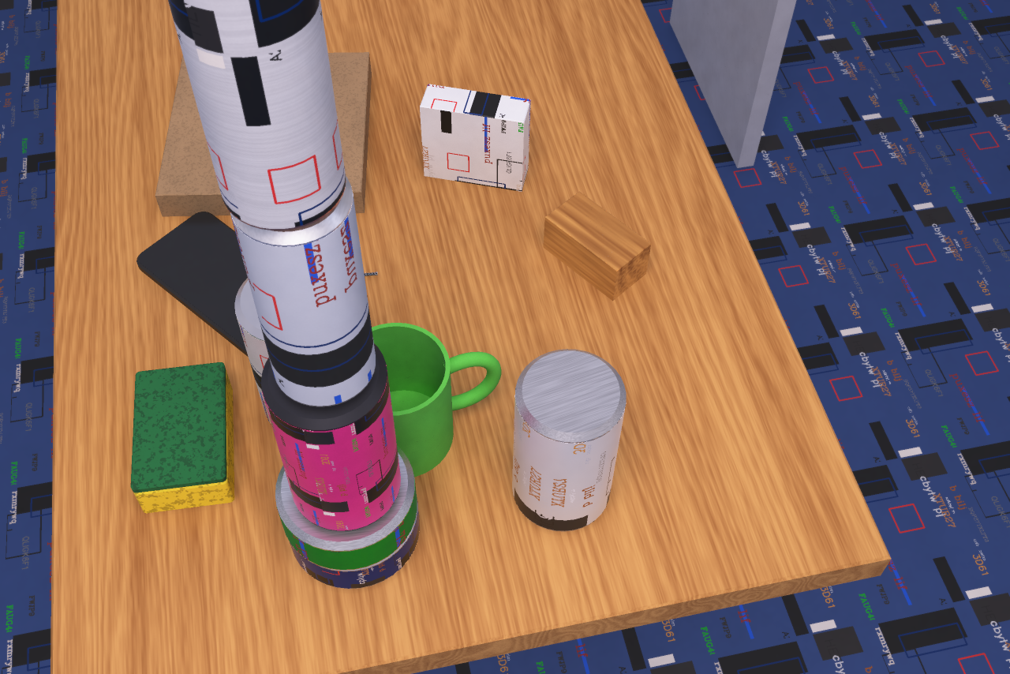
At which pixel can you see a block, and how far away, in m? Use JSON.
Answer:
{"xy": [596, 245], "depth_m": 0.863}

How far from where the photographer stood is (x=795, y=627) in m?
1.671

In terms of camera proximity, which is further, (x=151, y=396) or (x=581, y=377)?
(x=151, y=396)

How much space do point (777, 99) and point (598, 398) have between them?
1785 mm

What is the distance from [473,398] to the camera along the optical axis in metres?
0.797

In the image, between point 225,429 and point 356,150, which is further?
point 356,150

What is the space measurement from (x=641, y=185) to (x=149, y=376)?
415 millimetres

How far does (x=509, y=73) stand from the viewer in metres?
1.026

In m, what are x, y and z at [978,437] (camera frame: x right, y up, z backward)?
(0.761, -0.162, -1.862)

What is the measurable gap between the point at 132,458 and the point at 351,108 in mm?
358

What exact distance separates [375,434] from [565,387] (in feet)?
0.415

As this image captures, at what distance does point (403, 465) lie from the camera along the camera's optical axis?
713mm

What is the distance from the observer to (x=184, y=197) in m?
0.906

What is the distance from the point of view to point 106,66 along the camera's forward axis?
1.027 meters

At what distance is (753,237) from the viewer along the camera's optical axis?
82.93 inches

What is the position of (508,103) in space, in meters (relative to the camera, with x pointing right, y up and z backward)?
(0.003, 0.179, -0.892)

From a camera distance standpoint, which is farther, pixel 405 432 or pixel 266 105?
pixel 405 432

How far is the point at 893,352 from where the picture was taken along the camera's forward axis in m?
1.959
